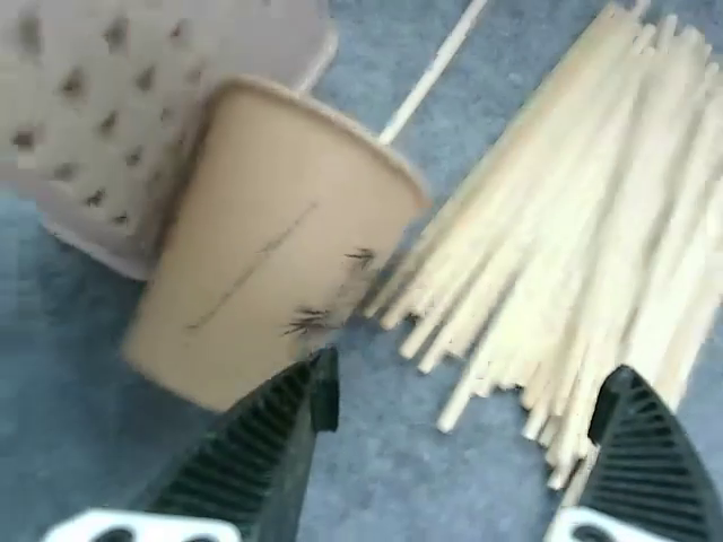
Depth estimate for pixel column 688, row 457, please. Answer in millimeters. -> 87 mm.
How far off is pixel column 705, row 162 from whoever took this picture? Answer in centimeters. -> 23.3 cm.
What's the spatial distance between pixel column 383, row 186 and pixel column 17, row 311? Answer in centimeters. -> 14.8 cm.
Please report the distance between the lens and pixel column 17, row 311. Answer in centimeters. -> 19.0 cm.
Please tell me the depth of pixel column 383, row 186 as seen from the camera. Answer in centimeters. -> 14.4 cm.
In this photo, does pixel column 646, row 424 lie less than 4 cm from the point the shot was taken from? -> No.
